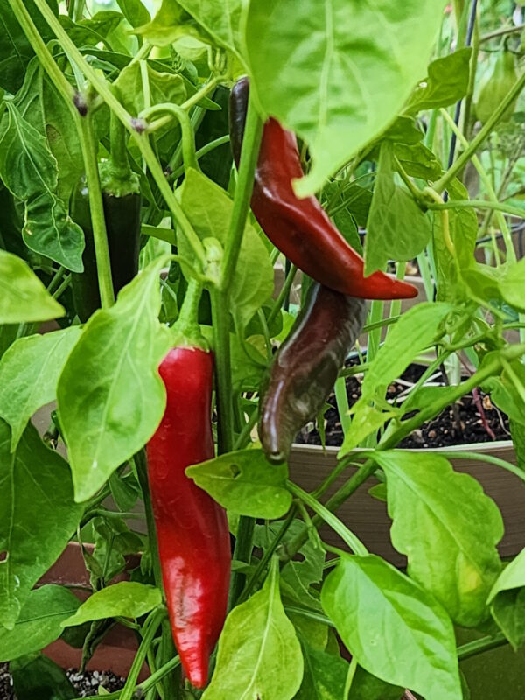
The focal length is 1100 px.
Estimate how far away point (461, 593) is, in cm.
36.5
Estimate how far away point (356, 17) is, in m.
0.277
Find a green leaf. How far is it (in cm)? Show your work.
Position in the image: (115, 384)
Opposite edges: (81, 500), (155, 260)
Span in the image = √((155 - 81)² + (500 - 260)²) = 251 px
Real span ≈ 7.7 cm
Distance from the camera = focal length × real span / span in the image = 1100 × 7.7 / 251 = 33.7 cm
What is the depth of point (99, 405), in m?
0.337
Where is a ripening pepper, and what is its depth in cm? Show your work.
Position in the image: (189, 511)
Opposite edges: (181, 348), (199, 687)
Span in the image = √((199 - 181)² + (687 - 348)²) = 339 px
Real span ≈ 13.2 cm
Distance from the camera = focal length × real span / span in the image = 1100 × 13.2 / 339 = 42.8 cm
